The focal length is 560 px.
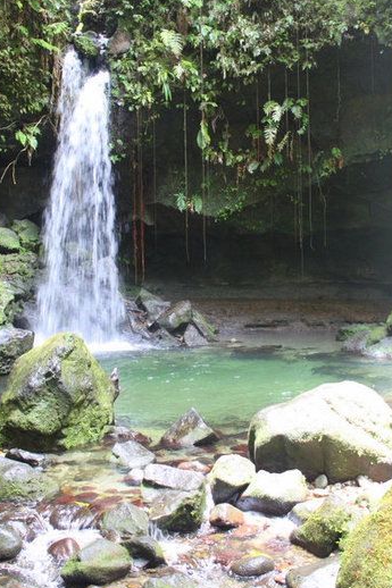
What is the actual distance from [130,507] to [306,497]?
1.35 metres

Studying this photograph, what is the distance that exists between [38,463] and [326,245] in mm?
11601

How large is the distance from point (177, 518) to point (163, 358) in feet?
22.6

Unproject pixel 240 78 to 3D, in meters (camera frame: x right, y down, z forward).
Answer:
(0.98, -4.76, 12.25)

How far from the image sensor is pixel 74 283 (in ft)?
41.8

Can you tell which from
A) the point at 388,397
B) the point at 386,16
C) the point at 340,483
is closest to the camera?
the point at 340,483

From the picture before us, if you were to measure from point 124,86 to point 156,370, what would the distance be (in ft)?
22.3

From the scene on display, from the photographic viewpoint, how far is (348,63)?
1219cm

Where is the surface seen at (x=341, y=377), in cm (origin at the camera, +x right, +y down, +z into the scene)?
(223, 128, 873)

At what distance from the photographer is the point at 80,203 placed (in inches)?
525

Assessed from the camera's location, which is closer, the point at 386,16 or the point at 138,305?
the point at 386,16

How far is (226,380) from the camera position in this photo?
880 cm

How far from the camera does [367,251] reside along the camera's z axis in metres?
15.4

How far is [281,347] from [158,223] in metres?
4.98

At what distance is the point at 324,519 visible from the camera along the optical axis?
3652 millimetres

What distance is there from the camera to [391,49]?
1169 centimetres

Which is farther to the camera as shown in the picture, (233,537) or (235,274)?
(235,274)

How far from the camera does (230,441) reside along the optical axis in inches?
232

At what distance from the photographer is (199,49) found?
12.2 m

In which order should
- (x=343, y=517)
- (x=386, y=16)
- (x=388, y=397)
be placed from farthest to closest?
(x=386, y=16) > (x=388, y=397) > (x=343, y=517)

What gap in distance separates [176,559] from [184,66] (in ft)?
34.8

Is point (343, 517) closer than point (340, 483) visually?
Yes

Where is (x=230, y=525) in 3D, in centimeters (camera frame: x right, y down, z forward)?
(24, 165, 407)
